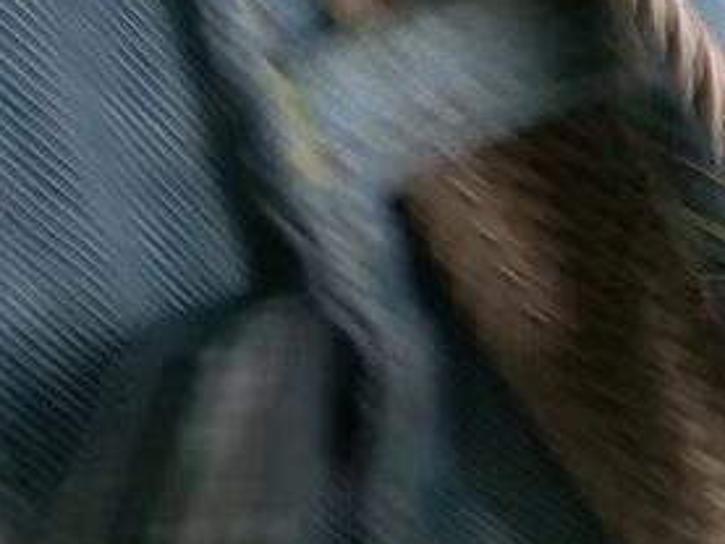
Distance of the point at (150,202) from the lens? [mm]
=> Somewhere near 95 mm.
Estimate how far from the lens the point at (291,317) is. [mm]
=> It's 88 mm away.
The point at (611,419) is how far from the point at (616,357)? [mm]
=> Around 6 mm.
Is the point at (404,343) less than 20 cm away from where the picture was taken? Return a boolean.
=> true
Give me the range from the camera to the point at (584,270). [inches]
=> The depth is 4.1 in.
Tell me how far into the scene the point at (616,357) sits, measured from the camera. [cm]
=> 10.2 cm.
